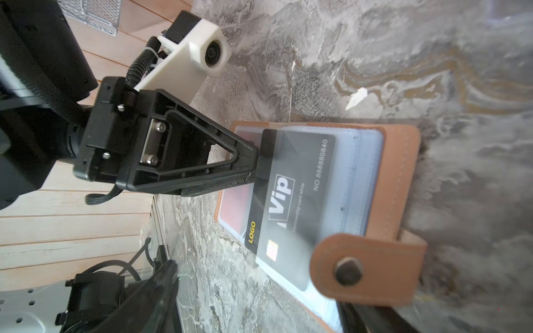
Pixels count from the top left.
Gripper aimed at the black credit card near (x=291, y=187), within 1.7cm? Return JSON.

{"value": false}

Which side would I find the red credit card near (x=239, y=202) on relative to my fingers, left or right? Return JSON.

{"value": "left"}

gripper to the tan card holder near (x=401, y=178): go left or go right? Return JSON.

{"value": "right"}

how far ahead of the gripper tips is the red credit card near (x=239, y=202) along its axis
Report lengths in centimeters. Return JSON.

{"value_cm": 7.0}

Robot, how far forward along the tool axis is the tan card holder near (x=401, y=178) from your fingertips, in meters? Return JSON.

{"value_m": 0.007}

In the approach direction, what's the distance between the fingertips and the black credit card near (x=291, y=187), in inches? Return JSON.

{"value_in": 1.5}

